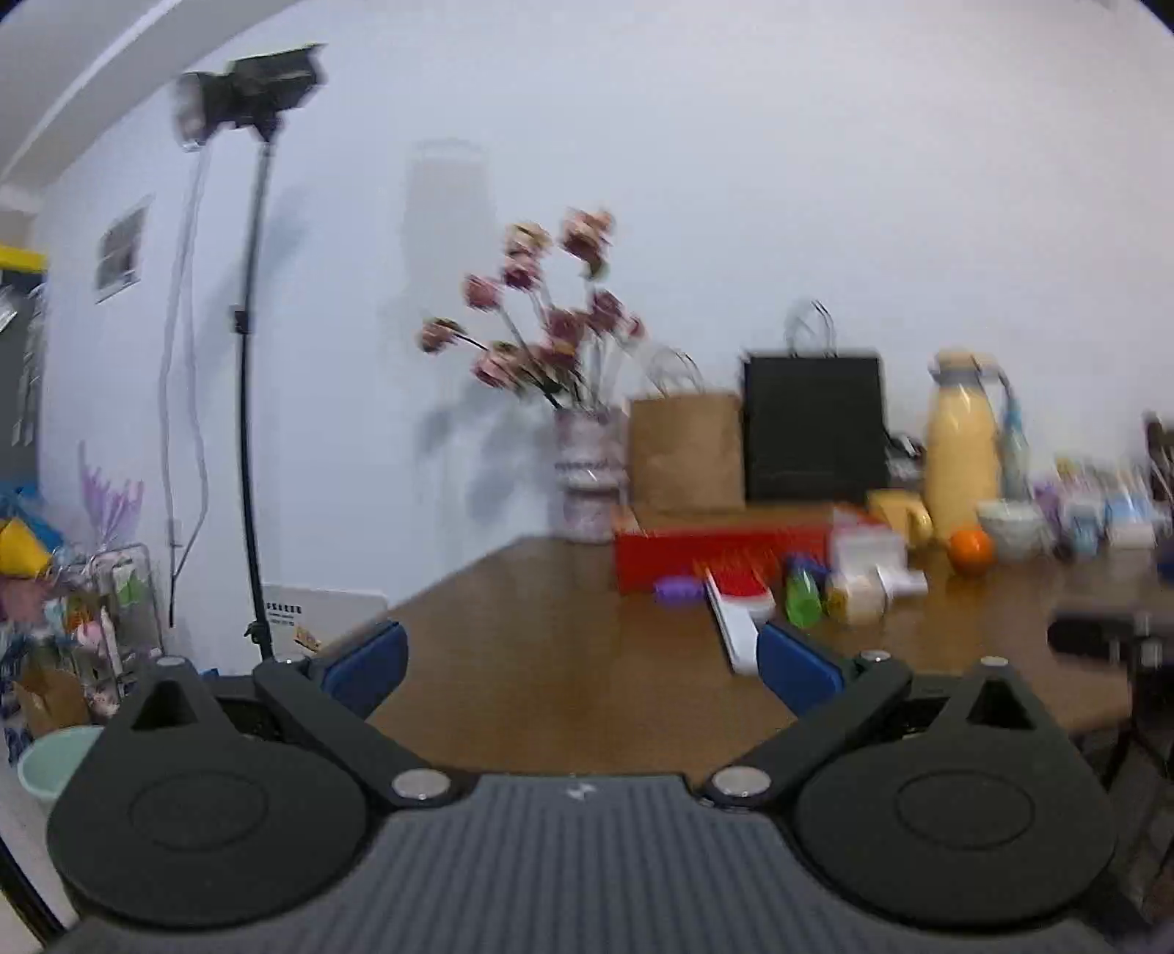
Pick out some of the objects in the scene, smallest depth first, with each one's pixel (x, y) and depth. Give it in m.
1. green bottle: [803, 601], 0.463 m
2. white remote control: [739, 602], 0.473 m
3. orange fruit: [971, 552], 0.552 m
4. purple object: [677, 590], 0.564 m
5. white bowl: [1018, 530], 0.570 m
6. red box: [650, 547], 0.606 m
7. purple object: [1047, 495], 0.672 m
8. yellow thermos jug: [962, 467], 0.708 m
9. yellow mug: [905, 511], 0.726 m
10. pink flower vase: [590, 461], 0.939 m
11. brown paper bag: [685, 450], 0.964 m

